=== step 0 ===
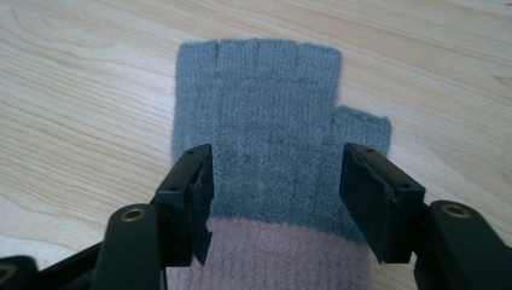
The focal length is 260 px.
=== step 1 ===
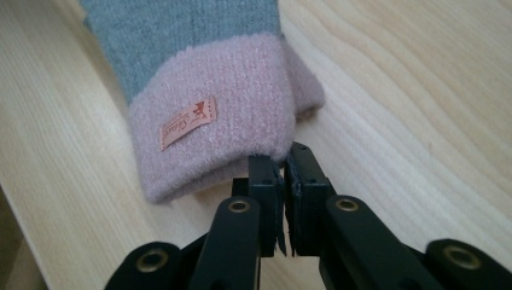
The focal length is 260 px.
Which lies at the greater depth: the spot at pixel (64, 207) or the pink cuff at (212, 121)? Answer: the spot at pixel (64, 207)
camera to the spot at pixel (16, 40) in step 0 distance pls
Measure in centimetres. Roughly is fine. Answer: About 16 centimetres.
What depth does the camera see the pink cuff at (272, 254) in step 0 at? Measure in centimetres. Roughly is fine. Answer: 10 centimetres from the camera.
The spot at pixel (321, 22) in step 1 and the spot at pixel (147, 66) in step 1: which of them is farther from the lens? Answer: It's the spot at pixel (321, 22) in step 1.
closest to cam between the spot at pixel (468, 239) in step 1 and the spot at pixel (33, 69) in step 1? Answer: the spot at pixel (468, 239) in step 1
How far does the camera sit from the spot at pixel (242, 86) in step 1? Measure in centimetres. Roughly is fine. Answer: Roughly 12 centimetres.
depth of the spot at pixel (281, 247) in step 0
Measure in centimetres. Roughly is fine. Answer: Around 10 centimetres.
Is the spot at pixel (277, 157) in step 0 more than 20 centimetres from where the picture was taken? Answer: No
